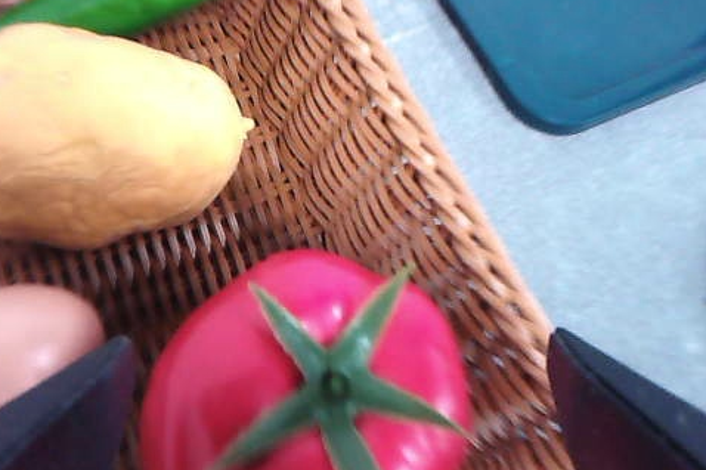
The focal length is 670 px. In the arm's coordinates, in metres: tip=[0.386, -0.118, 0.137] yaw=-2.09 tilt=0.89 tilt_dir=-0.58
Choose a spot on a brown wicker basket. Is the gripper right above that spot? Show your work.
Brown wicker basket: at (347, 173)
Spot straight below the gripper: (340, 390)
Offset right in the picture ≈ 0.005 m
Offset up in the picture ≈ 0.080 m
Picture right, in the arm's axes = (cos(yaw), sin(yaw)) = (cos(-2.09), sin(-2.09)) = (-0.496, -0.868)
Picture up, in the arm's axes = (-sin(yaw), cos(yaw)) = (0.868, -0.496)
Move = offset right * picture right + offset up * picture up = 0.005 * (-0.496, -0.868) + 0.080 * (0.868, -0.496) = (0.067, -0.044) m
Goal = tip + move = (0.386, -0.118) + (0.067, -0.044) = (0.453, -0.162) m
Distance to move = sqrt(0.067^2 + (-0.044)^2) = 0.080 m
Lined up (within 0.02 m)? 0.080 >= 0.02, so no
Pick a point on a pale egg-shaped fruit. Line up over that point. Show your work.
Pale egg-shaped fruit: at (61, 136)
Spot straight below the gripper: (340, 390)
Offset right in the picture ≈ -0.075 m
Offset up in the picture ≈ 0.068 m
Picture right, in the arm's axes = (cos(yaw), sin(yaw)) = (cos(-2.09), sin(-2.09)) = (-0.496, -0.868)
Picture up, in the arm's axes = (-sin(yaw), cos(yaw)) = (0.868, -0.496)
Move = offset right * picture right + offset up * picture up = -0.075 * (-0.496, -0.868) + 0.068 * (0.868, -0.496) = (0.096, 0.031) m
Goal = tip + move = (0.386, -0.118) + (0.096, 0.031) = (0.482, -0.087) m
Distance to move = sqrt(0.096^2 + 0.031^2) = 0.101 m
Lined up to begin with (within 0.02 m)? 0.101 >= 0.02, so no
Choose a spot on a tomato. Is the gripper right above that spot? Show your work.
Tomato: at (225, 373)
Spot straight below the gripper: (340, 390)
Offset right in the picture ≈ -0.025 m
Offset up in the picture ≈ 0.004 m
Picture right, in the arm's axes = (cos(yaw), sin(yaw)) = (cos(-2.09), sin(-2.09)) = (-0.496, -0.868)
Picture up, in the arm's axes = (-sin(yaw), cos(yaw)) = (0.868, -0.496)
Move = offset right * picture right + offset up * picture up = -0.025 * (-0.496, -0.868) + 0.004 * (0.868, -0.496) = (0.016, 0.020) m
Goal = tip + move = (0.386, -0.118) + (0.016, 0.020) = (0.402, -0.098) m
Distance to move = sqrt(0.016^2 + 0.020^2) = 0.026 m
Lined up (within 0.02 m)? 0.026 >= 0.02, so no
